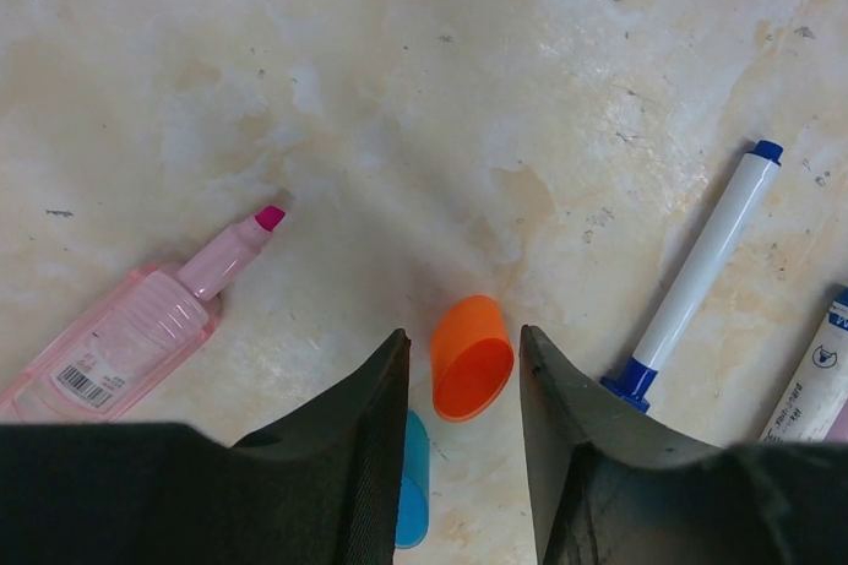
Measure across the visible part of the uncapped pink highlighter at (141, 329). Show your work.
Actual span ≈ 2.6 cm
Endpoints: (110, 293), (175, 368)
Span in the image = √((175 - 110)² + (368 - 293)²) = 99 px
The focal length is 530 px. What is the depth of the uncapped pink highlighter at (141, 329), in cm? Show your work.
Distance = focal length × actual span / span in the image = 530 × 2.6 / 99 = 13.9 cm
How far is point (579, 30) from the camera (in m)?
0.139
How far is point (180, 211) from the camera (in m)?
0.144
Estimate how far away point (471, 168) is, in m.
0.146
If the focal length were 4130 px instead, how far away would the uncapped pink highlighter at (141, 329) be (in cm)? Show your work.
Distance = focal length × actual span / span in the image = 4130 × 2.6 / 99 = 108.5 cm
